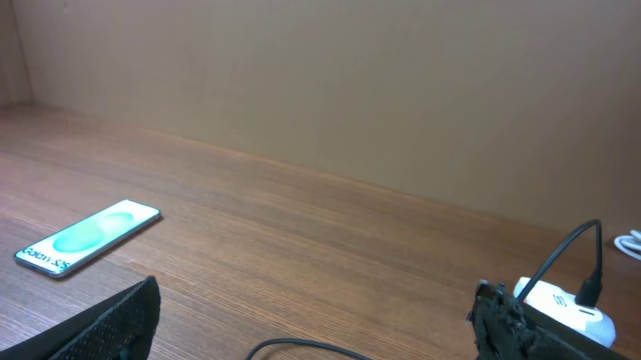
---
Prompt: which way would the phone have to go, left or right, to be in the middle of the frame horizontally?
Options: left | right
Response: right

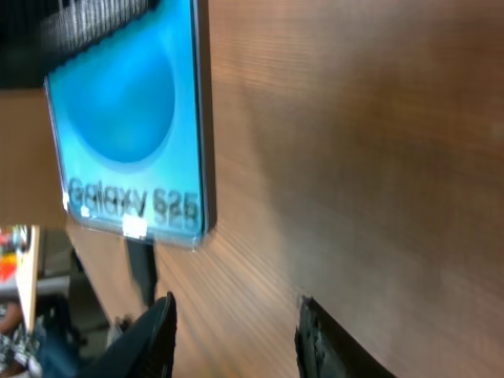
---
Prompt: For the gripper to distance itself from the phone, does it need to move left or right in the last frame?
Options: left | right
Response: right

